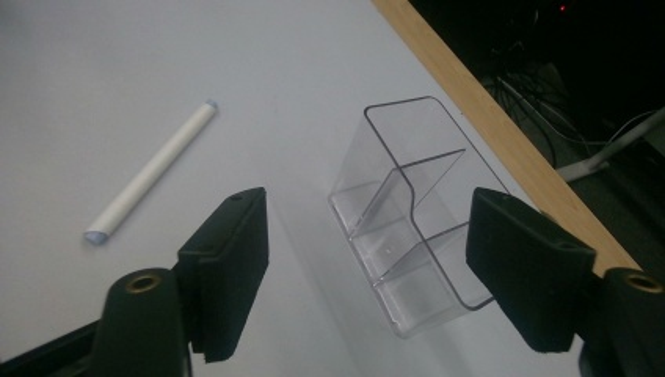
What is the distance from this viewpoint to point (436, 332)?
0.814ft

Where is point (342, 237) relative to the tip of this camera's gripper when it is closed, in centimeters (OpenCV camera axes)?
(0.0, 3.0, 15.8)

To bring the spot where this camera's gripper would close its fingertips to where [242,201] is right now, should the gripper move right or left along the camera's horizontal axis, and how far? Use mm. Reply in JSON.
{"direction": "left", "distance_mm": 32}

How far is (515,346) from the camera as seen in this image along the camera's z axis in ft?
0.847

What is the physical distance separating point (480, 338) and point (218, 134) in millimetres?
266

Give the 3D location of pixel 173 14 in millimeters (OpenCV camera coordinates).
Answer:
(-169, -187, 362)

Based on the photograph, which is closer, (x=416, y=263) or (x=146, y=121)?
(x=416, y=263)

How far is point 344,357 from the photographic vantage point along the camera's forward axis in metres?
0.223

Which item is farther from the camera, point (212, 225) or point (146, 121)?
point (146, 121)

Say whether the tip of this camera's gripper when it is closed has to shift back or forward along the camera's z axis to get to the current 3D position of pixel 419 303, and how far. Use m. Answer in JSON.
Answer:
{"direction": "forward", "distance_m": 0.092}

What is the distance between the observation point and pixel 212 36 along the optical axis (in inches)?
14.21

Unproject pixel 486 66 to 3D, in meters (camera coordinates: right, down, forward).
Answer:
(0.783, -0.617, 1.703)

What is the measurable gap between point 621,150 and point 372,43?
1442mm

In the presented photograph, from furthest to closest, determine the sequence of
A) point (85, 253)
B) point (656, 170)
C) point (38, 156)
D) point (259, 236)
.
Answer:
1. point (656, 170)
2. point (38, 156)
3. point (85, 253)
4. point (259, 236)

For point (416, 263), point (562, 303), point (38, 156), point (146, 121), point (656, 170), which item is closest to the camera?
point (562, 303)

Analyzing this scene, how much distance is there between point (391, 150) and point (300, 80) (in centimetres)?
16.7

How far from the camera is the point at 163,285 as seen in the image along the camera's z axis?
0.207 ft

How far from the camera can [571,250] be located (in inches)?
2.60

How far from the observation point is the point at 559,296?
0.069 metres

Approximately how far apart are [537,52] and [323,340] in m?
2.205

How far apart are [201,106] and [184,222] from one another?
4.22 inches

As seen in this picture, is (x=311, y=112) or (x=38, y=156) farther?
(x=311, y=112)

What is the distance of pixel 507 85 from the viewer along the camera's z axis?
1838 millimetres

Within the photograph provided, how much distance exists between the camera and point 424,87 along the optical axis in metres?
0.406

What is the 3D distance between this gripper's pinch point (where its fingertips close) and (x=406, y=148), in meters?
0.140

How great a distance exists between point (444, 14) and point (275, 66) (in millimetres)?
1572

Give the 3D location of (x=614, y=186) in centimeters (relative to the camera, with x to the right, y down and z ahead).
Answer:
(135.0, -1.6, 161.1)
